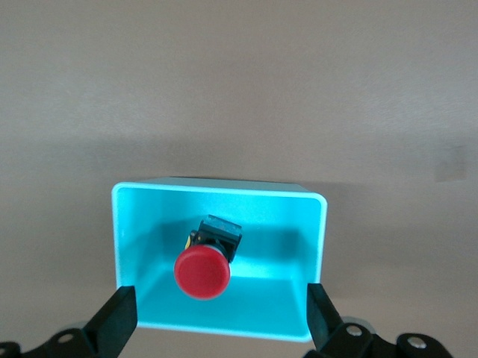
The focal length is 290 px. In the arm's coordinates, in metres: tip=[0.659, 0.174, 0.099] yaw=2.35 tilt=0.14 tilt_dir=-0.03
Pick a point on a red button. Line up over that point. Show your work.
Red button: at (202, 272)
Going straight down, the gripper lands at: (237, 243)
Offset right in the image: about -0.020 m
Offset up in the image: about -0.004 m
Image right, in the arm's axes = (cos(yaw), sin(yaw)) = (cos(2.35), sin(2.35)) = (-0.703, 0.711)
Image up, in the arm's axes = (-sin(yaw), cos(yaw)) = (-0.711, -0.703)
Move = offset right * image right + offset up * image up = -0.020 * (-0.703, 0.711) + (-0.004) * (-0.711, -0.703) = (0.017, -0.011) m
New position = tip + move = (0.659, 0.174) + (0.017, -0.011) = (0.676, 0.163) m
Distance to move = sqrt(0.017^2 + (-0.011)^2) = 0.02025 m
Lined up before the move (within 0.02 m)? 0.02025 >= 0.02, so no
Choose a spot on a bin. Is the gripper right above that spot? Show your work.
Bin: at (220, 190)
Going straight down, the gripper lands at: (237, 243)
Offset right in the image: about -0.008 m
Offset up in the image: about 0.049 m
Image right, in the arm's axes = (cos(yaw), sin(yaw)) = (cos(2.35), sin(2.35)) = (-0.703, 0.711)
Image up, in the arm's axes = (-sin(yaw), cos(yaw)) = (-0.711, -0.703)
Move = offset right * image right + offset up * image up = -0.008 * (-0.703, 0.711) + 0.049 * (-0.711, -0.703) = (-0.029, -0.040) m
New position = tip + move = (0.659, 0.174) + (-0.029, -0.040) = (0.630, 0.134) m
Distance to move = sqrt((-0.029)^2 + (-0.040)^2) = 0.049 m
Lined up (within 0.02 m)? 0.049 >= 0.02, so no
